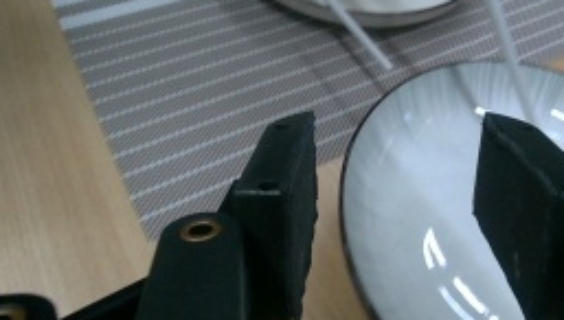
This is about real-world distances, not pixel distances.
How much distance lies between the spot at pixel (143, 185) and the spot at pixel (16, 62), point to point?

11.1 centimeters

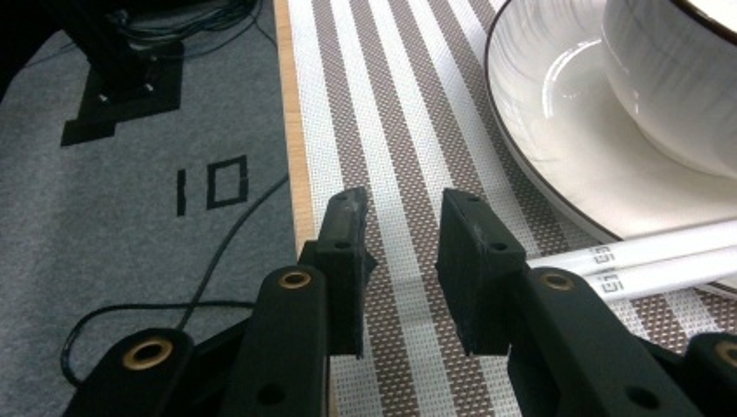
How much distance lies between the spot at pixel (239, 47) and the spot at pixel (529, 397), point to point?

140.2 centimeters

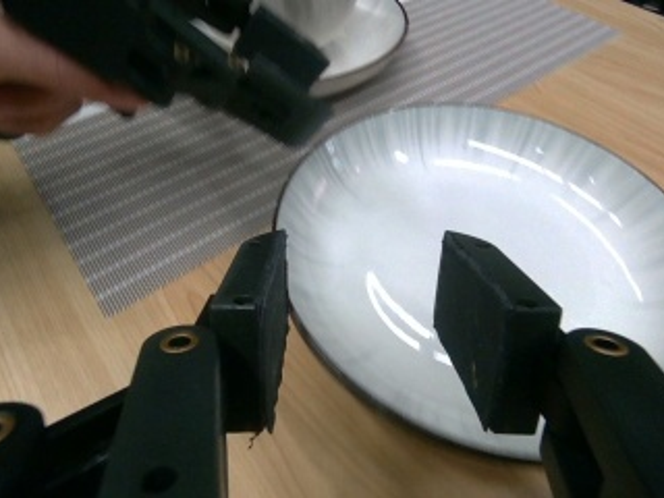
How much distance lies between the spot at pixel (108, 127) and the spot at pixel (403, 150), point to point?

18.7 centimeters

